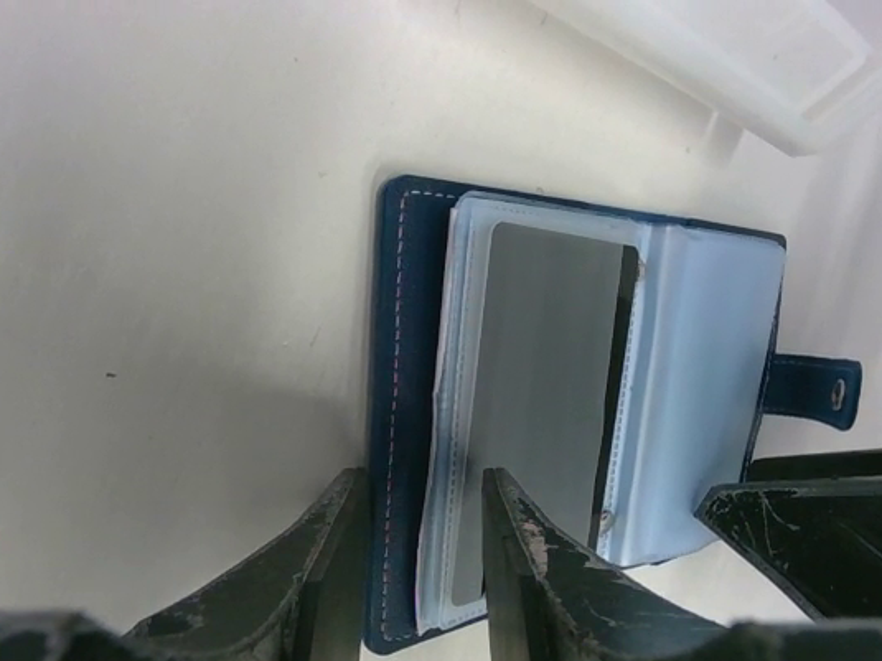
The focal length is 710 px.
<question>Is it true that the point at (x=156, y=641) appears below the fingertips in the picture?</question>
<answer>yes</answer>
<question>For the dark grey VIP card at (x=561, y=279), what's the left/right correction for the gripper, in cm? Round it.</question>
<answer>right: 3</answer>
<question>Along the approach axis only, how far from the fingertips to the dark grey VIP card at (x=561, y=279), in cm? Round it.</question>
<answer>5</answer>
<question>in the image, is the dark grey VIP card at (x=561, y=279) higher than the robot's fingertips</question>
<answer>yes</answer>
